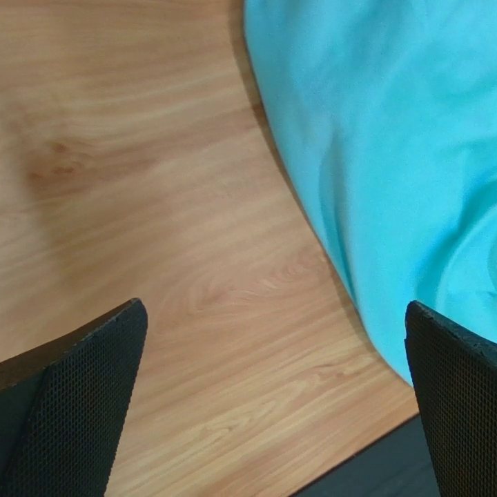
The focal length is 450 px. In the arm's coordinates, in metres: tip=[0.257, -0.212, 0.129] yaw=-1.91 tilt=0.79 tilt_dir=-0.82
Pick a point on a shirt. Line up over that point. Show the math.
Shirt: at (451, 156)
Going straight down, the gripper lands at: (185, 246)
Offset right in the image ≈ 0.181 m
Offset up in the image ≈ 0.055 m
Image right, in the arm's axes = (cos(yaw), sin(yaw)) = (cos(-1.91), sin(-1.91)) = (-0.333, -0.943)
Image up, in the arm's axes = (-sin(yaw), cos(yaw)) = (0.943, -0.333)
Move = offset right × image right + offset up × image up = 0.181 × (-0.333, -0.943) + 0.055 × (0.943, -0.333) = (-0.008, -0.189) m
Goal = tip + move = (0.257, -0.212) + (-0.008, -0.189) = (0.249, -0.401) m
Length of the move = √((-0.008)² + (-0.189)²) = 0.189 m
Lined up before the move (within 0.02 m)? 0.189 ≥ 0.02, so no
